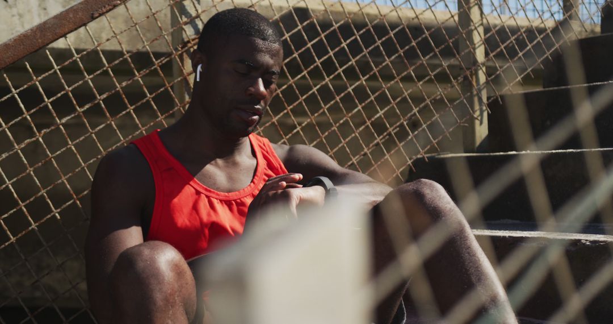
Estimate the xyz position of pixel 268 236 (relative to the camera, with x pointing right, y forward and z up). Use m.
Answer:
(-0.12, 2.04, -0.23)

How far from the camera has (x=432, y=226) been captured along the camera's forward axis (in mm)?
2088

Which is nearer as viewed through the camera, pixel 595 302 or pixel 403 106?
pixel 595 302

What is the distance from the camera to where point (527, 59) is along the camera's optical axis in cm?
494

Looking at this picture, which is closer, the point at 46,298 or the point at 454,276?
the point at 454,276

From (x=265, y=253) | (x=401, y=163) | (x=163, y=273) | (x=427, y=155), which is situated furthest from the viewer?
(x=401, y=163)

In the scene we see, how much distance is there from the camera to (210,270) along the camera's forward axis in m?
2.02

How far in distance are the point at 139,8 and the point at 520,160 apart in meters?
2.24

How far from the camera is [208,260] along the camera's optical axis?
6.68 feet

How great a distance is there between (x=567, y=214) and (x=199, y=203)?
1876mm

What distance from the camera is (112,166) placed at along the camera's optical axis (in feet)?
7.16

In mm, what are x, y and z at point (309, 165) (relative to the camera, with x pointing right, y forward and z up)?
(13, 2723, -13)

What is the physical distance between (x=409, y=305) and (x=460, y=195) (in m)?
0.96

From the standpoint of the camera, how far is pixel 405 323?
262 centimetres

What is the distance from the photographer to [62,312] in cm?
468

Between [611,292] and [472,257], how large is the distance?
2.30ft

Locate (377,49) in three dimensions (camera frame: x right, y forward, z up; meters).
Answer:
(0.47, 4.37, 0.74)

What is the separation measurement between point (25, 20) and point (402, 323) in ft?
8.58

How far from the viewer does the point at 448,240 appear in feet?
6.79

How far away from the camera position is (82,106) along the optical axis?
429 centimetres

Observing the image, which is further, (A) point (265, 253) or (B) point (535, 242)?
(B) point (535, 242)

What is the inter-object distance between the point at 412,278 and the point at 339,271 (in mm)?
312

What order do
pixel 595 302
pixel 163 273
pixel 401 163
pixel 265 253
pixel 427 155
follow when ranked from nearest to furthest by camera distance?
pixel 163 273 < pixel 265 253 < pixel 595 302 < pixel 427 155 < pixel 401 163
